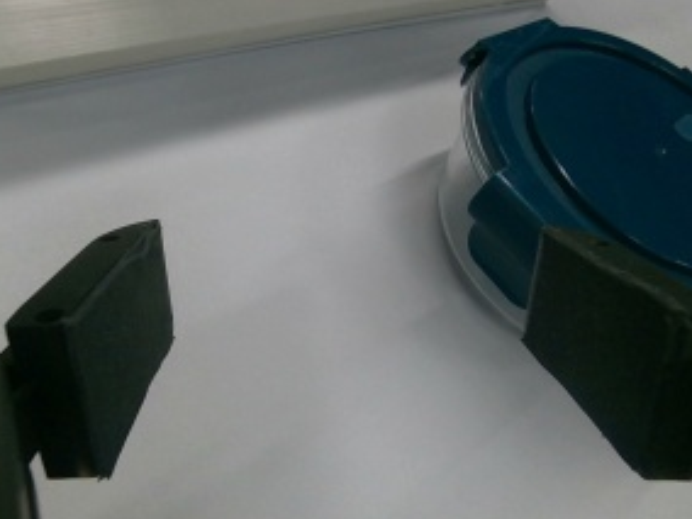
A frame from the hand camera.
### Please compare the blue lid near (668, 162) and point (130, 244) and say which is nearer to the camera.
Point (130, 244)

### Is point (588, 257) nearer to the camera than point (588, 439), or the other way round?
Point (588, 257)

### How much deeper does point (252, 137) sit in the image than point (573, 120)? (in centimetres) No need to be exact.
Approx. 5cm

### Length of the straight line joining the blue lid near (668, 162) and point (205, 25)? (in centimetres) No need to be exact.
Approx. 21cm

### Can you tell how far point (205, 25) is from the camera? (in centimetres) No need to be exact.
Approx. 25cm

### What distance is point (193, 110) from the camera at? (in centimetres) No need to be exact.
Approx. 24cm

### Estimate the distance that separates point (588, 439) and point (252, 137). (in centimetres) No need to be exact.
Approx. 19cm

